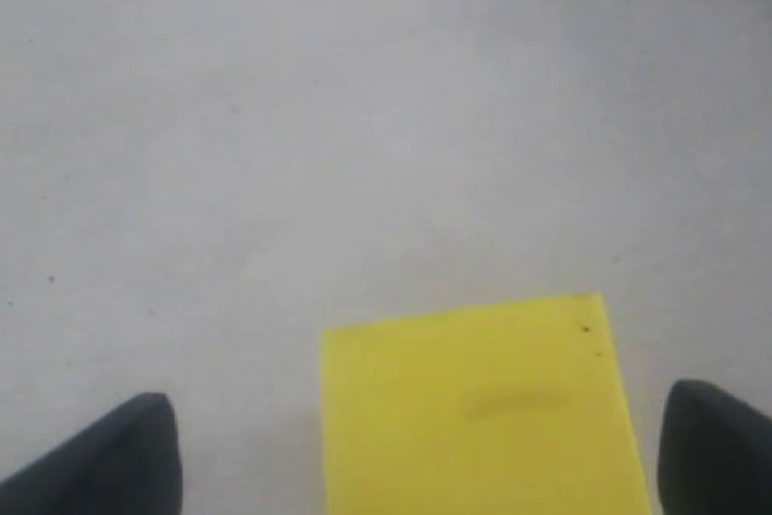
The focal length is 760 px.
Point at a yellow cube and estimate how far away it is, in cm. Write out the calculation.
Position in the image: (487, 497)
Edge pixels: (328, 486), (635, 448)
Size in pixels = √((635 - 328)² + (486 - 448)²) = 309 px
Physical size ≈ 6.0 cm
Distance = focal length · physical size / size in pixels = 760 · 6.0 / 309 = 14.8 cm
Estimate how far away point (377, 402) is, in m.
0.157
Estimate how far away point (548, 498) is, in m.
0.145
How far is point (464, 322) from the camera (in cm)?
16.3
